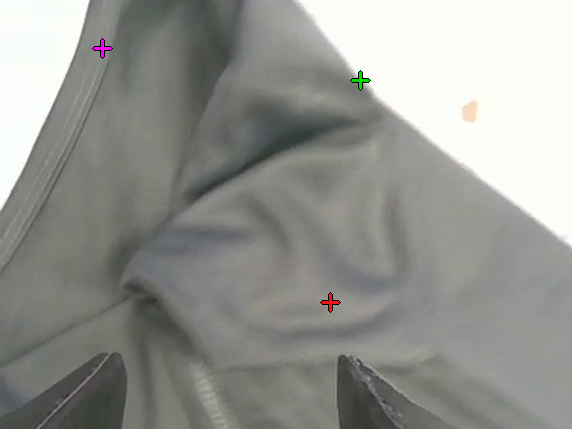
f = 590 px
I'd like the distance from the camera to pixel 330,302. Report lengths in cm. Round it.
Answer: I'd say 27 cm.
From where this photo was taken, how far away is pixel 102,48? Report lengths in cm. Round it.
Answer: Pixel 102,48 sits about 24 cm away.
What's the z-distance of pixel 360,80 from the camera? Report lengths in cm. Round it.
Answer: The depth is 28 cm.
